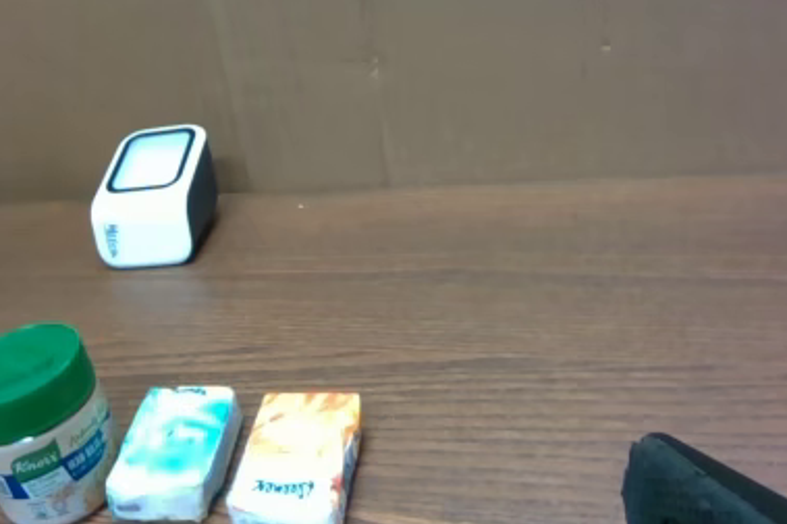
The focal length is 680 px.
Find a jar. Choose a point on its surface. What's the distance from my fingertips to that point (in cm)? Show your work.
Where the fingertips would meet: at (304, 465), depth ≈ 9.5 cm
Jar: at (28, 400), depth ≈ 30.6 cm
Forward = object depth − fingertip depth = 30.6 − 9.5 = 21.1 cm
Right of the fingertips ≈ -12.6 cm
Down from the fingertips ≈ 4.8 cm
Total distance = √(forward² + right² + down²) = √(21.1² + (-12.6)² + 4.8²) = 25.0 cm
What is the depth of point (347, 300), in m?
0.48
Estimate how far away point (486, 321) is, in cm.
43.4
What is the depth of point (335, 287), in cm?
50.6
